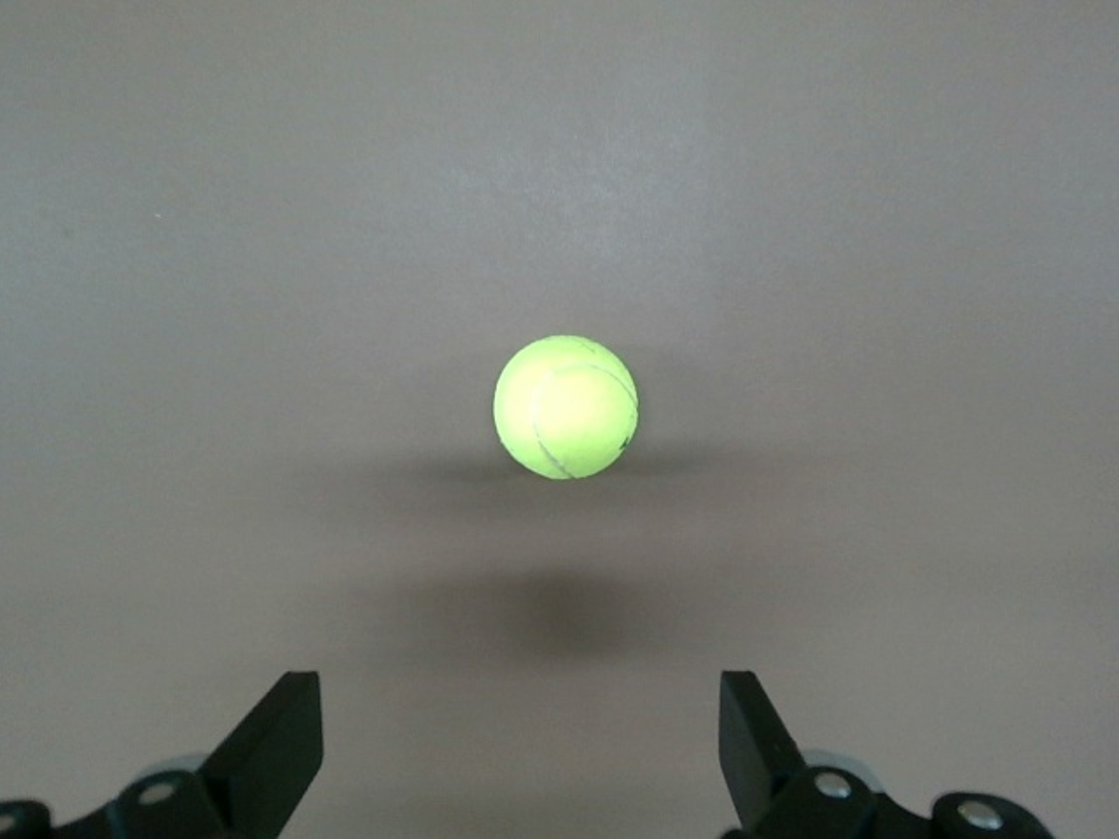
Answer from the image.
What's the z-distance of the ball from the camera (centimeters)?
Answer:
29.4cm
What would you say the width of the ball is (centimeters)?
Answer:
6.5cm
